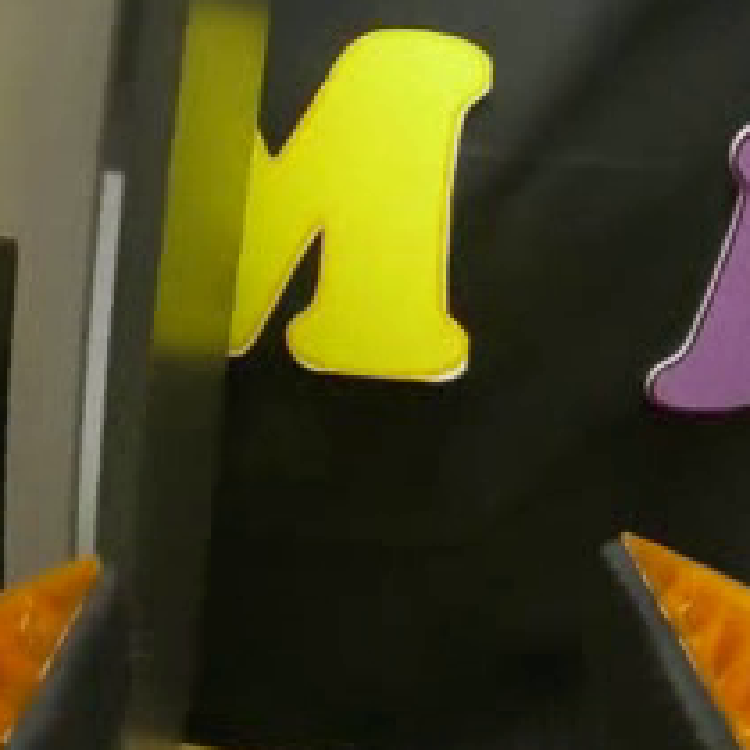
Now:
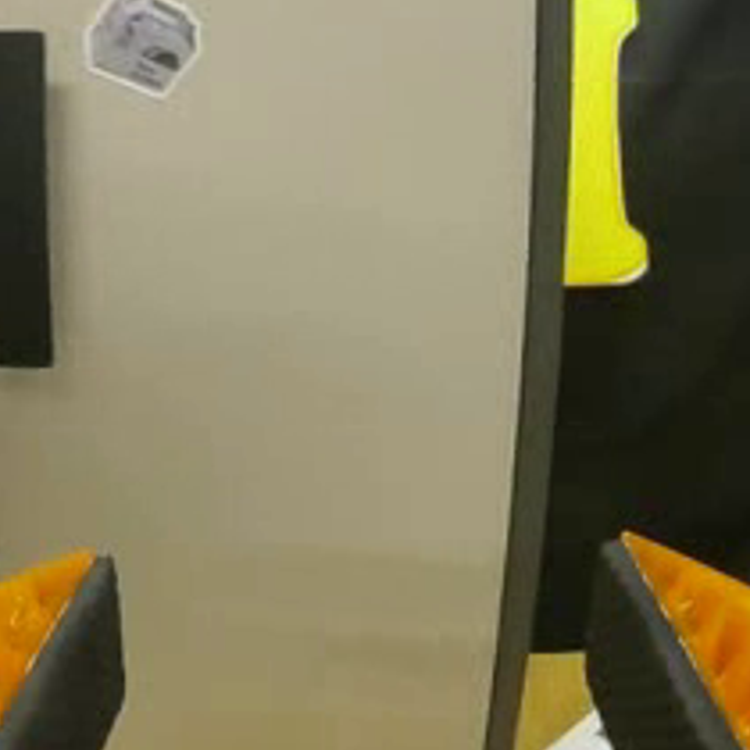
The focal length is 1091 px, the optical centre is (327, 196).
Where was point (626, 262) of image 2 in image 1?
[441, 359]
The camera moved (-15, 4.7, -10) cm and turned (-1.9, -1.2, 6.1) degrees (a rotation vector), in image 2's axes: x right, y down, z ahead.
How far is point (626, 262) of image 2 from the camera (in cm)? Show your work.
In image 1: (441, 359)
Lens distortion: too large to triangulate
Depth by eye: about 103.5 cm
